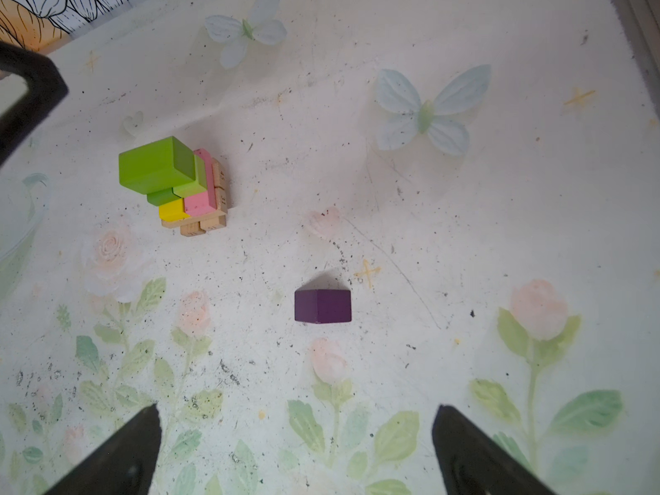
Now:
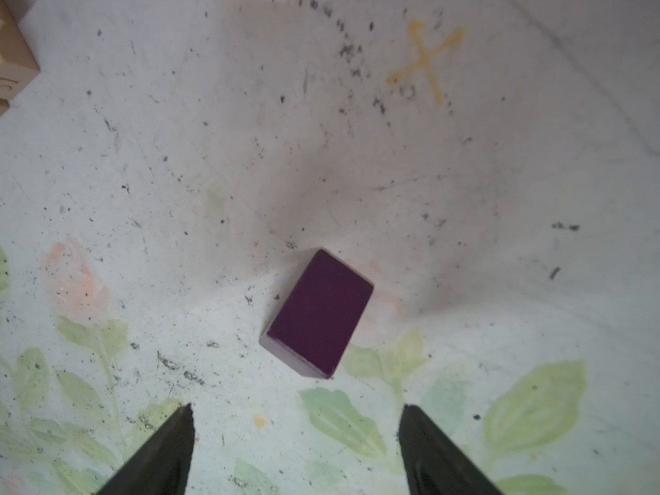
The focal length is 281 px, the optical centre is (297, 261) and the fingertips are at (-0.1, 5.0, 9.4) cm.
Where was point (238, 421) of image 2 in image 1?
[249, 413]
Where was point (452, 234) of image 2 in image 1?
[369, 337]
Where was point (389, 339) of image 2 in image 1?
[337, 380]
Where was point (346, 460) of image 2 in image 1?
[302, 451]
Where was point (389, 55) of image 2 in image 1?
[355, 266]
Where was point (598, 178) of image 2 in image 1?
[421, 331]
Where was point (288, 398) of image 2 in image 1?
[281, 403]
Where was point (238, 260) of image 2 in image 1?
[279, 323]
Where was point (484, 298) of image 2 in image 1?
[379, 370]
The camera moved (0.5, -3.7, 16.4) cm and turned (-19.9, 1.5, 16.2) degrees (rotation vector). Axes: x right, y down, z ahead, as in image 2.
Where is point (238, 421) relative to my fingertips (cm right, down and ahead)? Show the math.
Same point in image 1: (249, 413)
Lens distortion: small
Without the rotation = (249, 413) rotated by (19.9, -1.5, -16.2) degrees = (274, 312)
Shift in y = 312 − 421 = -109 px
Pixels from centre = 312 − 261 = 51 px
Depth = (focal length × move down − pixels from centre × move ahead) ÷ shift = (281 × (-3.7) − 51 × 16.4) ÷ (-109) = (-1039.7 − 836.4) ÷ (-109) = -1876.1 ÷ (-109) = 17.2 cm
Right of the camera ≈ -3.6 cm
Down from the camera ≈ 9.1 cm
From the fingertips = (right, down, depth) − fingertips = (-3.6, 9.1, 17.2) − (-0.1, 5.0, 9.4) = (-3.5, 4.1, 7.8) cm
Would the fingertips close on that exact spot? no
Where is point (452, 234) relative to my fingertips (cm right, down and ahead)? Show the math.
Same point in image 1: (369, 337)
Lens distortion: small
Without the rotation = (369, 337) rotated by (19.9, -1.5, -16.2) degrees = (364, 217)
Shift in x = 364 − 452 = -88 px
Pixels from centre = 364 − 297 = 67 px
Depth = (focal length × move right − pixels from centre × move ahead) ÷ shift = (281 × 0.5 − 67 × 16.4) ÷ (-88) = (140.5 − 1098.8) ÷ (-88) = -958.3 ÷ (-88) = 10.9 cm
Right of the camera = (x − centre x) × depth ÷ focal length = (452 − 297) × 10.9 ÷ 281 = 6.0 cm
Down from the camera = (y − centre y) × depth ÷ focal length = (234 − 261) × 10.9 ÷ 281 = -1.0 cm
From the fingertips = (right, down, depth) − fingertips = (6.0, -1.0, 10.9) − (-0.1, 5.0, 9.4) = (6.1, -6.0, 1.5) cm
Would the fingertips close on that exact spot? no
